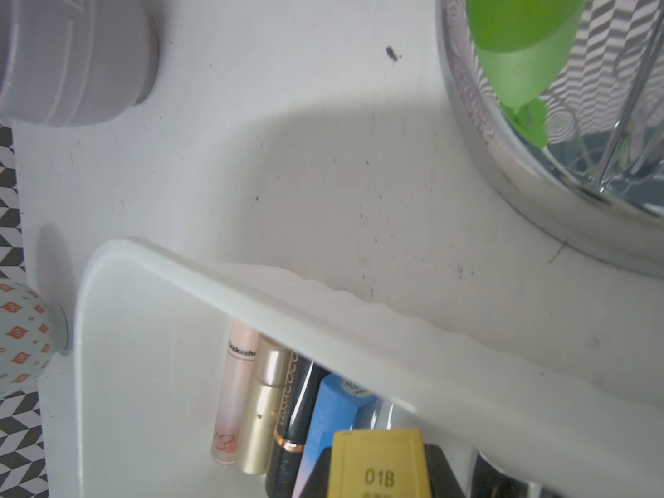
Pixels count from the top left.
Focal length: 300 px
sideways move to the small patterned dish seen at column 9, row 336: left by 317mm
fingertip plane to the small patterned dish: 155mm
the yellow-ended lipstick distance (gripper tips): 29mm
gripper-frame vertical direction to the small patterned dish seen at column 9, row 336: down
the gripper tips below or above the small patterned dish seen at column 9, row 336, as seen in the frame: below
